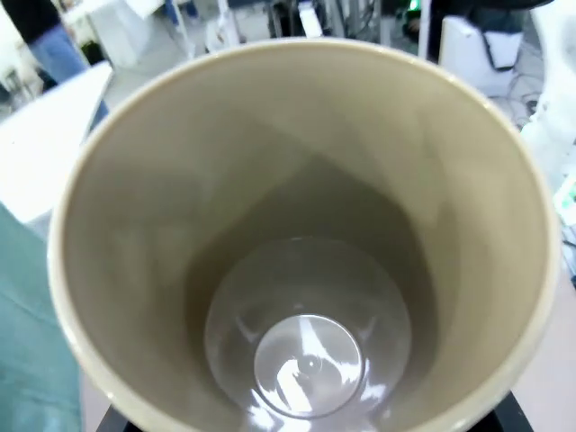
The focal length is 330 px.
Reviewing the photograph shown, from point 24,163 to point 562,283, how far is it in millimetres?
1094

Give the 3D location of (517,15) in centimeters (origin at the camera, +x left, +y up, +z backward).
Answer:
(-148.3, 132.3, -141.8)

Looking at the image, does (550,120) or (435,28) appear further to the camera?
(435,28)

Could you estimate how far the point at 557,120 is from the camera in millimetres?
365

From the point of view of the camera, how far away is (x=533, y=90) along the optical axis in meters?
1.753

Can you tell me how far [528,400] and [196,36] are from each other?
3355mm

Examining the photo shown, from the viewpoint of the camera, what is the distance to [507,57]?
1.503m

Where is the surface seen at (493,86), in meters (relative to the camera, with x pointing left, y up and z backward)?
(-1.362, 0.883, -1.730)

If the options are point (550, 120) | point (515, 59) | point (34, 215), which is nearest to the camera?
point (550, 120)

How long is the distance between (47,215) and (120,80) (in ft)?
9.583

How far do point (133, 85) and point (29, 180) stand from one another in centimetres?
249.4

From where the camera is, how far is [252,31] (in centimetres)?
262.7

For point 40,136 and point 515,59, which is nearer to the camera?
point 40,136

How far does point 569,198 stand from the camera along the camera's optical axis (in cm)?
44.3

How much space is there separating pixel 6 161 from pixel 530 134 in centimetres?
127.1

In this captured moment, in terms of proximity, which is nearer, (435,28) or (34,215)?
(34,215)

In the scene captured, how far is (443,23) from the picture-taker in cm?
158.3

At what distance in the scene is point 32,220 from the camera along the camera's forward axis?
0.523m

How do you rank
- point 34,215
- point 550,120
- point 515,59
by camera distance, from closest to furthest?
1. point 550,120
2. point 34,215
3. point 515,59

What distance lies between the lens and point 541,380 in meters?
0.230

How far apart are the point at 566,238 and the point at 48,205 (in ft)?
3.289

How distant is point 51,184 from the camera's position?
0.570 meters

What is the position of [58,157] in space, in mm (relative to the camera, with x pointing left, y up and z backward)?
(536, 149, -624)
